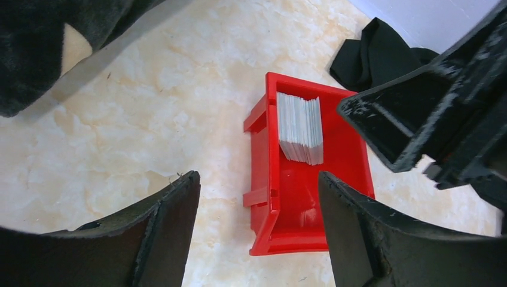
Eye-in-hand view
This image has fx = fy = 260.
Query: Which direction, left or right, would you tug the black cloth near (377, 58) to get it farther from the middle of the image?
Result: right
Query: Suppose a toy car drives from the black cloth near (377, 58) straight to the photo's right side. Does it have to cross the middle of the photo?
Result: no
